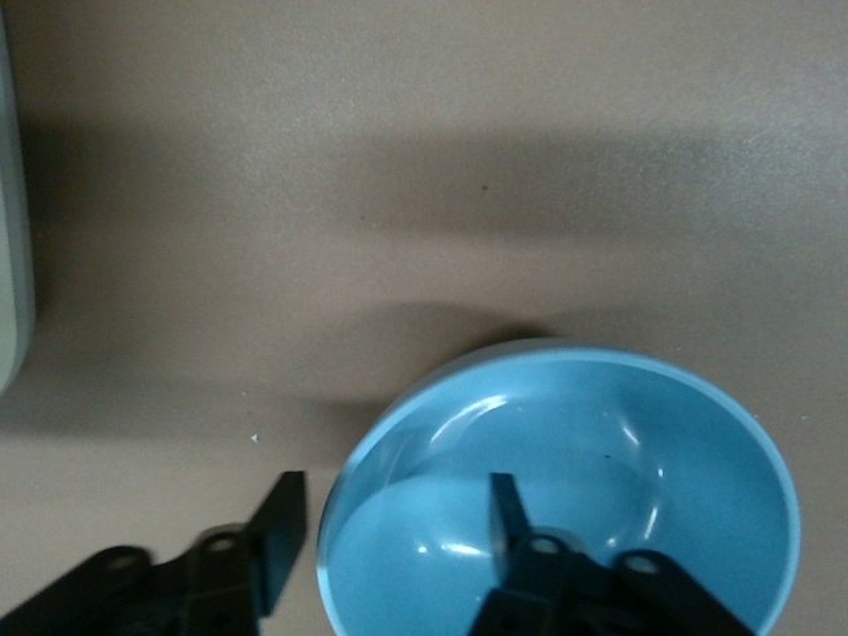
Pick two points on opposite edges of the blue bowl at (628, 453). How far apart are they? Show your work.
Physical size ≈ 12.5 cm
Opposite edges: (334, 488), (792, 486)
Size in pixels = √((792 − 334)² + (488 − 486)²) = 458 px
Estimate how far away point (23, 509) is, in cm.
19.6
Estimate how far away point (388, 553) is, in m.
0.163
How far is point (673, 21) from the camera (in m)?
0.147
